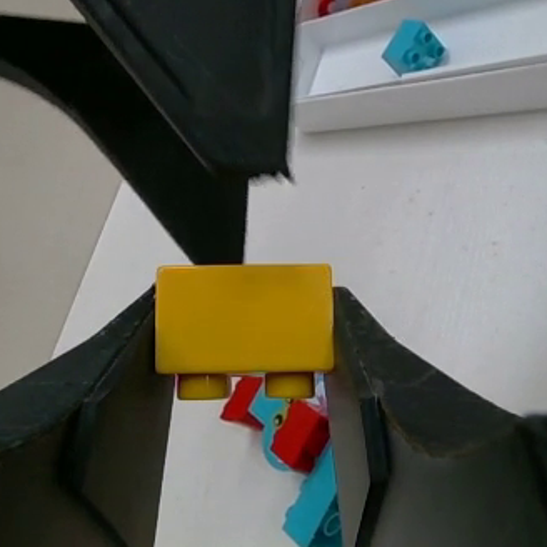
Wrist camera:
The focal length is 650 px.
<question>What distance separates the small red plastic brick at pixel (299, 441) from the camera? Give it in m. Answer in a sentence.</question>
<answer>As far as I can tell, the small red plastic brick at pixel (299, 441) is 0.337 m from the camera.</answer>
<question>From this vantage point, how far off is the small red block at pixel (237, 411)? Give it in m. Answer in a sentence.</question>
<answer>In this image, the depth of the small red block at pixel (237, 411) is roughly 0.415 m.</answer>
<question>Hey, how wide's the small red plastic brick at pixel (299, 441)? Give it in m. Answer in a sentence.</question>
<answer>The breadth of the small red plastic brick at pixel (299, 441) is about 0.024 m.</answer>
